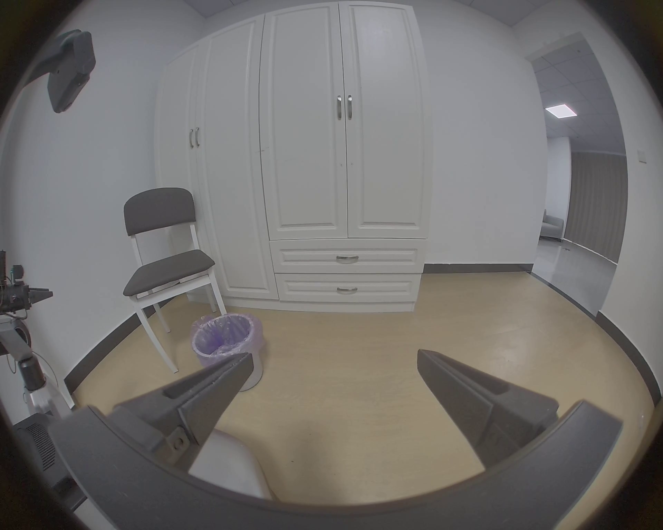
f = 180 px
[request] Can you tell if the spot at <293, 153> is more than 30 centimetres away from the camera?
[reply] yes
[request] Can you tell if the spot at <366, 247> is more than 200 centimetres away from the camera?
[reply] no
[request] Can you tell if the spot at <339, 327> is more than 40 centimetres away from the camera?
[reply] yes
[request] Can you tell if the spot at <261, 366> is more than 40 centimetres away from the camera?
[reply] yes
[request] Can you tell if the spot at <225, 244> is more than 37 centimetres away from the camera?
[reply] yes
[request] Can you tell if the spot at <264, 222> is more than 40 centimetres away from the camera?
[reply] yes
